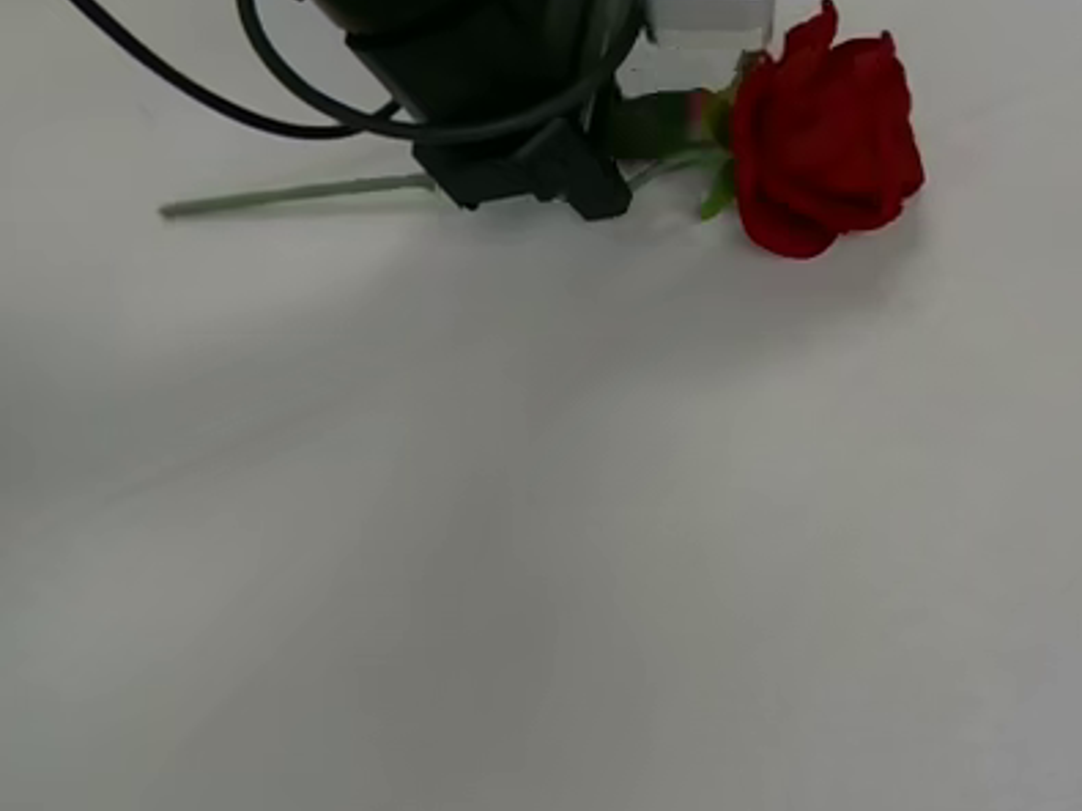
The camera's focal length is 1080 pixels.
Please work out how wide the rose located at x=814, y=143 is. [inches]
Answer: 2.5 inches
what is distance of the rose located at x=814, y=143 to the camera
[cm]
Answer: 37.1 centimeters
